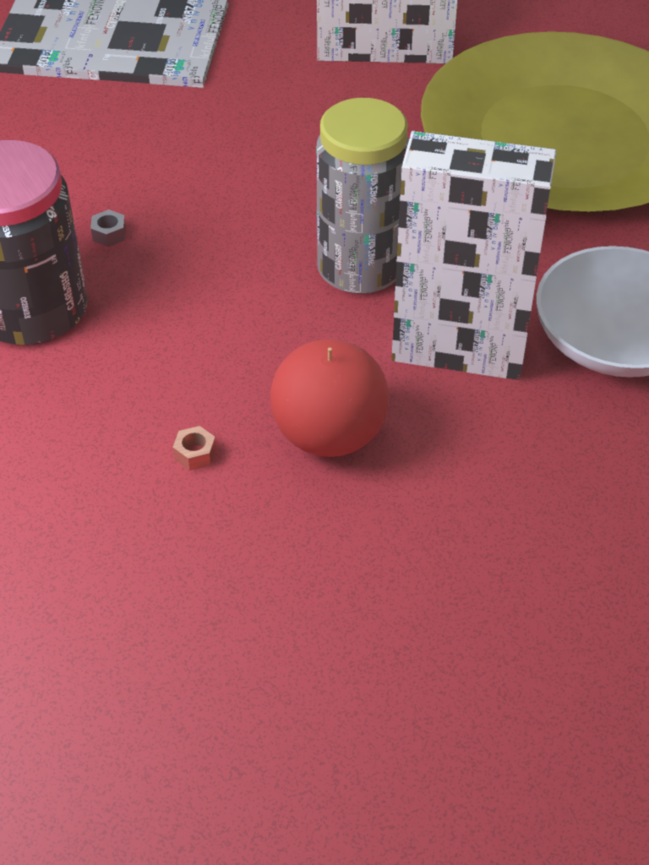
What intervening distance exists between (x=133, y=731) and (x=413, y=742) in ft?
0.542

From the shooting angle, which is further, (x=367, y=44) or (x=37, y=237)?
(x=367, y=44)

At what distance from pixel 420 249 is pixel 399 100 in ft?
1.124

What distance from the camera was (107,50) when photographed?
4.079 ft

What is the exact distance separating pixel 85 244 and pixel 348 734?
18.80 inches

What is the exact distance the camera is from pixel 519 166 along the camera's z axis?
2.836 ft

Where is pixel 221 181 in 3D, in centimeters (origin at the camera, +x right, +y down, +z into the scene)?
(-8.5, -20.9, 113.6)

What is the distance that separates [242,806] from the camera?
0.773 m

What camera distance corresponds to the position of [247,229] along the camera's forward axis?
1.096 metres

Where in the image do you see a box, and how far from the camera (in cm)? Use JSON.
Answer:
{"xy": [468, 252], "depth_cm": 90.6}

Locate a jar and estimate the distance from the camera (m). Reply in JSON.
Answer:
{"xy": [359, 193], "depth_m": 0.966}

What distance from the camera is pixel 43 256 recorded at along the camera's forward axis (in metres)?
0.950

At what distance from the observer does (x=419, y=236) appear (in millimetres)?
905

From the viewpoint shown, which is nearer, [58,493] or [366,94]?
[58,493]

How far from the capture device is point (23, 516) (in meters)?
0.907

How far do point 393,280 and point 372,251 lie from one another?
0.044 meters

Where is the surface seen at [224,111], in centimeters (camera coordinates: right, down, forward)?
(-8.8, -28.2, 119.8)

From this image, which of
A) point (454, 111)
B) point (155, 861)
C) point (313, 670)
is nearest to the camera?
point (155, 861)

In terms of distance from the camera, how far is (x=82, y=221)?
110.2cm
